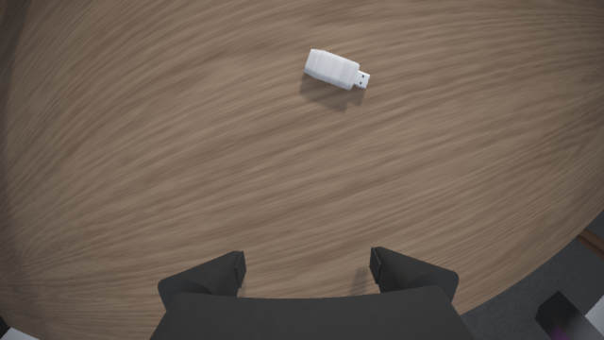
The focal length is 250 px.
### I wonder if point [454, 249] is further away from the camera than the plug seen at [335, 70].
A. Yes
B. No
A. Yes

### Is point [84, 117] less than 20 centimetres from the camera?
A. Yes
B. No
A. Yes

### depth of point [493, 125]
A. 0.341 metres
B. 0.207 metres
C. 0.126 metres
C. 0.126 metres

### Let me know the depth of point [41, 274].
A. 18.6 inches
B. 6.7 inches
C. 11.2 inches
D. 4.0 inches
B. 6.7 inches

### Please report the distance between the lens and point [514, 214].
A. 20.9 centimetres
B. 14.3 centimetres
B. 14.3 centimetres

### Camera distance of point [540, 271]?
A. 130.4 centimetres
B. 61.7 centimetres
A. 130.4 centimetres

